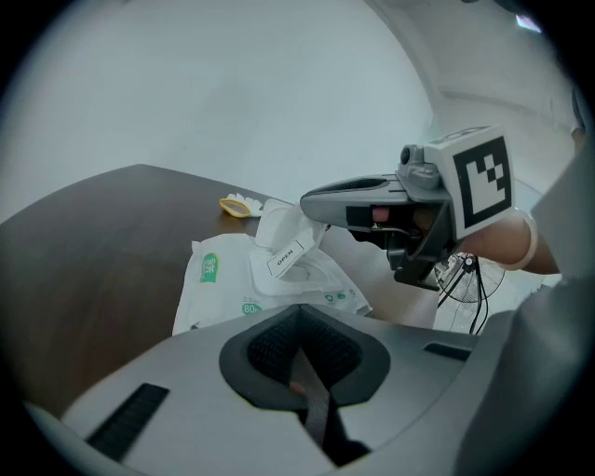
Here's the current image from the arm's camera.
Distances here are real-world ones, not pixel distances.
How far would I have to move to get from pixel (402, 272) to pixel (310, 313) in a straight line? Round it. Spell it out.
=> Eleven centimetres.
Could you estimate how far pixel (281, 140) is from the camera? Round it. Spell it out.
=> Sixty-four centimetres.
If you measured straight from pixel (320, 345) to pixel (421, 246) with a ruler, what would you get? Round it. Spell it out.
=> Eleven centimetres.
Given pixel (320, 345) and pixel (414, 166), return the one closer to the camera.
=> Pixel (320, 345).
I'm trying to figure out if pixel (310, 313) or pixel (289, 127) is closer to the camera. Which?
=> Pixel (310, 313).
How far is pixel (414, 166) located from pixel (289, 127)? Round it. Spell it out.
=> Seventy-four centimetres.
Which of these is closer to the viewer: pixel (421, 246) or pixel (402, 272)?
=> Pixel (421, 246).
